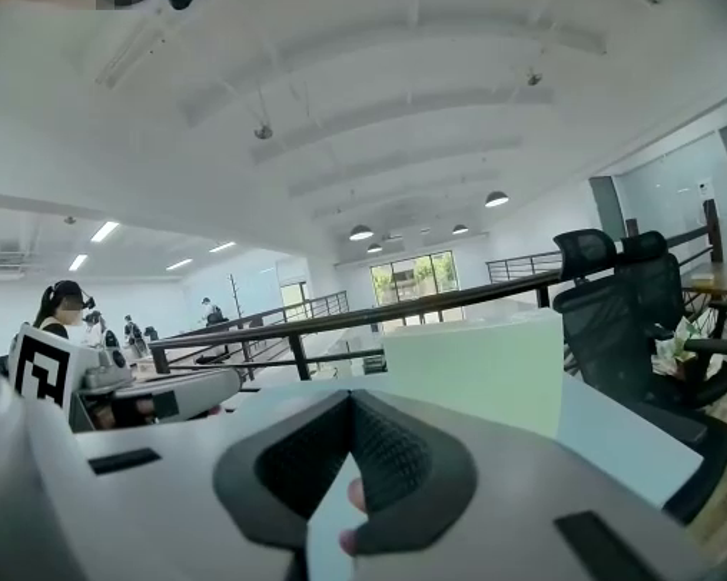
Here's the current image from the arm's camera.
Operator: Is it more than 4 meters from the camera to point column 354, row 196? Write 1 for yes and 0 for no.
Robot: 1
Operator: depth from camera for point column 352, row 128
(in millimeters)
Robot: ~2967 millimeters.
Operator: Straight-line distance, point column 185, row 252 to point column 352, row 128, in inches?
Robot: ~227.1 inches.
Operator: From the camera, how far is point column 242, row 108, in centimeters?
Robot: ~202.9 centimeters.
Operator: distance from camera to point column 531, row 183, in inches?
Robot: ~164.5 inches.
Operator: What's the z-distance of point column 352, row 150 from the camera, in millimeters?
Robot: ~3758 millimeters.
